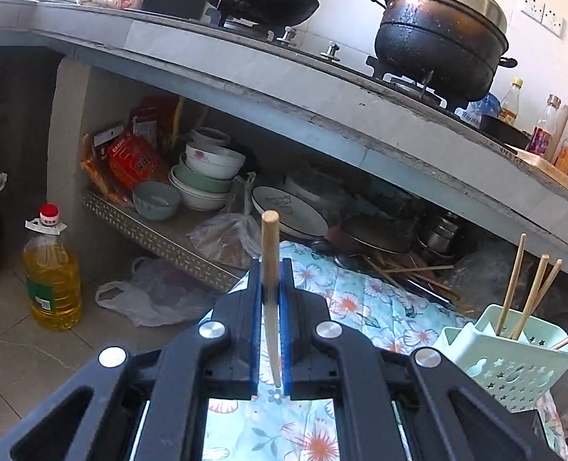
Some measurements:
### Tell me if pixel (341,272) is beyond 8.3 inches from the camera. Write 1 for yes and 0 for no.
1

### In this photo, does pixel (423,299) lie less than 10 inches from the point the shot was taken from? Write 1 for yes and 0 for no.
0

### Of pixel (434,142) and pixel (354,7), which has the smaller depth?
Pixel (434,142)

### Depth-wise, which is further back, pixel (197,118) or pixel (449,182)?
Pixel (197,118)

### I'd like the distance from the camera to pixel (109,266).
Around 36.3 inches

